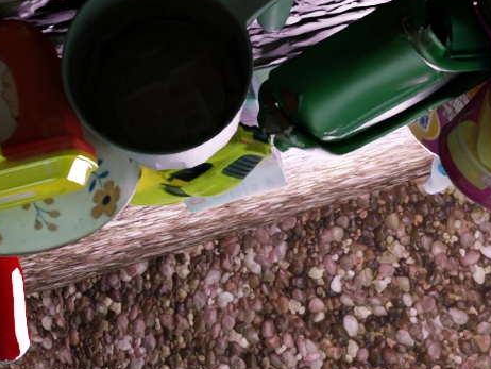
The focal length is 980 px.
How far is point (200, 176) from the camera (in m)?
0.57
